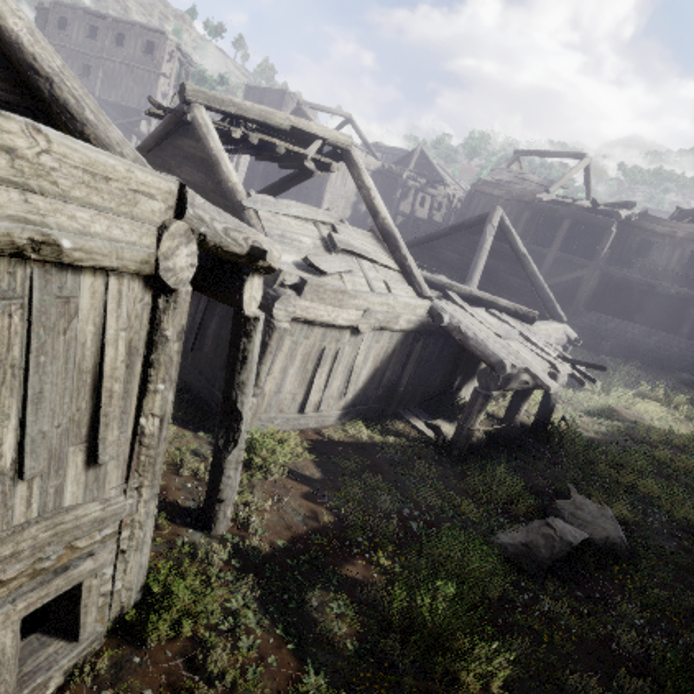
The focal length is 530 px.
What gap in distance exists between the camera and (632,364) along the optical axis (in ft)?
85.2

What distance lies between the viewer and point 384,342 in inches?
505

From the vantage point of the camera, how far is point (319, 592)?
7199mm

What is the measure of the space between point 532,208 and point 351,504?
2691 cm

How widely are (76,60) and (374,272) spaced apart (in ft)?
127

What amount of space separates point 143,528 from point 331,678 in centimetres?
277

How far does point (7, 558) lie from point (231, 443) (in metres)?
3.57

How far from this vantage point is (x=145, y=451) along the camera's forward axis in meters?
5.05

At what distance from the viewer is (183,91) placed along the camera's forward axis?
11.5 metres

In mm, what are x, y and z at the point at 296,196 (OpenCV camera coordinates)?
(-3945, -11220, 39273)

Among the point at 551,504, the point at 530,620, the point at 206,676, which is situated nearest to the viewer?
the point at 206,676

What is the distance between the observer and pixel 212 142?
1124cm

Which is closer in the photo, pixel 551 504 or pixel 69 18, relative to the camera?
pixel 551 504

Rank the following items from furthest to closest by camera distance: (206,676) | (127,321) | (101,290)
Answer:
(206,676)
(127,321)
(101,290)

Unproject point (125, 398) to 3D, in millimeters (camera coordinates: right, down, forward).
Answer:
(-2036, 474, 4602)

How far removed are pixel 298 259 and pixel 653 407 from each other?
54.3 feet

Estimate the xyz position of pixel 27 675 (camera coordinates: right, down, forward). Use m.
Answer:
(-2.94, 3.01, 4.47)

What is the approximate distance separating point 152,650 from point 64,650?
96cm

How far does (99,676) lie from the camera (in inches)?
198

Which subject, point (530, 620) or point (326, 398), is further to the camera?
point (326, 398)

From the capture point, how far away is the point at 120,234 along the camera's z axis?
3821 mm

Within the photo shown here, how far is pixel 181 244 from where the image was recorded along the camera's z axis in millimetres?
4465

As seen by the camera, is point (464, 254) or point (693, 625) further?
point (464, 254)
